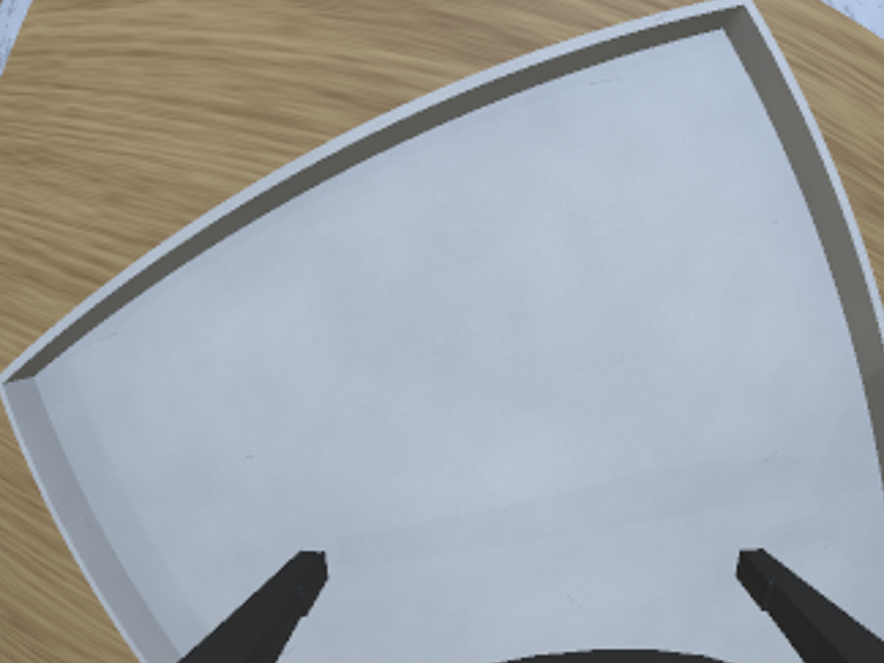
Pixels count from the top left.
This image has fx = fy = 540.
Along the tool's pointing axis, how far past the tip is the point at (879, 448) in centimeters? 0.6 cm
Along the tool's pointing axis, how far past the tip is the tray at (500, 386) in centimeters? 0.7 cm
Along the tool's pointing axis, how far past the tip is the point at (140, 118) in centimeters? 0.9 cm
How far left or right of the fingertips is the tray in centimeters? left 0.9 cm
